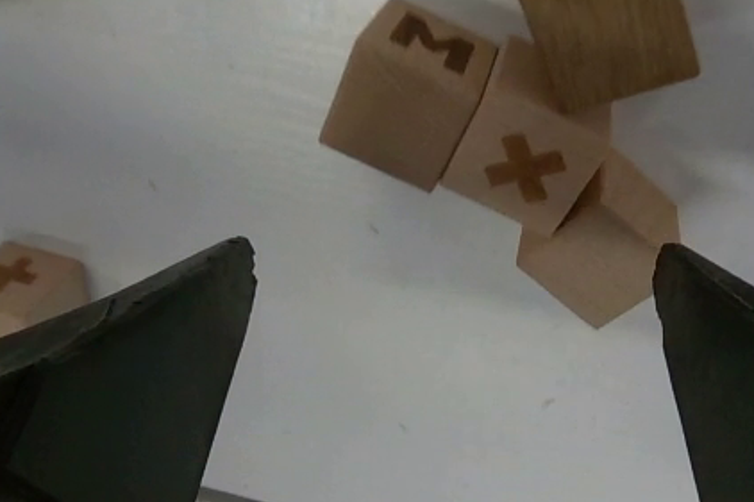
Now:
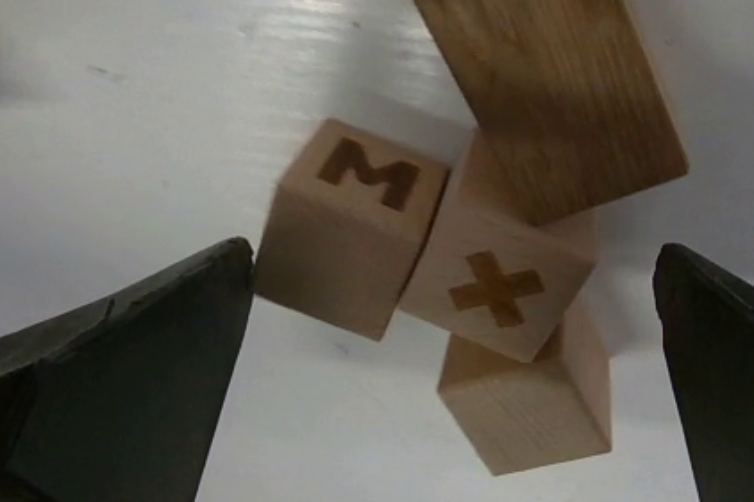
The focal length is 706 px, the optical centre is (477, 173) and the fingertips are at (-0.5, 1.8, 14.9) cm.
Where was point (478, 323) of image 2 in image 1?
[507, 198]
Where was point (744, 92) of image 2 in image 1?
[752, 15]
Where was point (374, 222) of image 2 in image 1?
[438, 80]
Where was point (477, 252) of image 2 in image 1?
[511, 134]
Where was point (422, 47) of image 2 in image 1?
out of view
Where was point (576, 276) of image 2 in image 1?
[594, 158]
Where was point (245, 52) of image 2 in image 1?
out of view
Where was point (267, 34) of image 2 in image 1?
out of view
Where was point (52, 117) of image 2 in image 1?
out of view
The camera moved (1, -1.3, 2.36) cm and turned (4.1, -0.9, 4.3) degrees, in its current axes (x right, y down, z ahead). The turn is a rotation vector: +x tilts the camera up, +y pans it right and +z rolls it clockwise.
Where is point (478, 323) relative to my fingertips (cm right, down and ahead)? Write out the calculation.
Match in image 1: (507, 198)
Lens distortion: small
Corrected for the turn = (507, 198) rotated by (-4.1, 0.9, -4.3) degrees = (522, 246)
Disparity in y = 246 − 323 = -77 px
Pixels from centre = 246 − 173 = 73 px
Depth = (focal length × move down − pixels from centre × move ahead) ÷ disparity = (706 × (-1.3) − 73 × 2.36) ÷ (-77) = (-917.8 − 172.28) ÷ (-77) = -1090.08 ÷ (-77) = 14.2 cm
Right of the camera = (x − centre x) × depth ÷ focal length = (478 − 477) × 14.2 ÷ 706 = 0.0 cm
Down from the camera = (y − centre y) × depth ÷ focal length = (323 − 173) × 14.2 ÷ 706 = 3.0 cm
Offset = (right, down, depth) − fingertips = (0.0, 3.0, 14.2) − (-0.5, 1.8, 14.9) = (0.5, 1.2, -0.7) cm
Between the fingers? yes
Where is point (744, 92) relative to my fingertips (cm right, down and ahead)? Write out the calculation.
Match in image 1: (752, 15)
Lens distortion: small
Corrected for the turn = (752, 15) rotated by (-4.1, 0.9, -4.3) degrees = (750, 46)
Disparity in y = 46 − 92 = -46 px
Pixels from centre = 46 − 173 = -127 px
Depth = (focal length × move down − pixels from centre × move ahead) ÷ disparity = (706 × (-1.3) − (-127) × 2.36) ÷ (-46) = (-917.8 − (-299.72)) ÷ (-46) = -618.08 ÷ (-46) = 13.4 cm
Right of the camera = (x − centre x) × depth ÷ focal length = (744 − 477) × 13.4 ÷ 706 = 5.1 cm
Down from the camera = (y − centre y) × depth ÷ focal length = (92 − 173) × 13.4 ÷ 706 = -1.5 cm
Offset = (right, down, depth) − fingertips = (5.1, -1.5, 13.4) − (-0.5, 1.8, 14.9) = (5.6, -3.3, -1.5) cm
Between the fingers? no
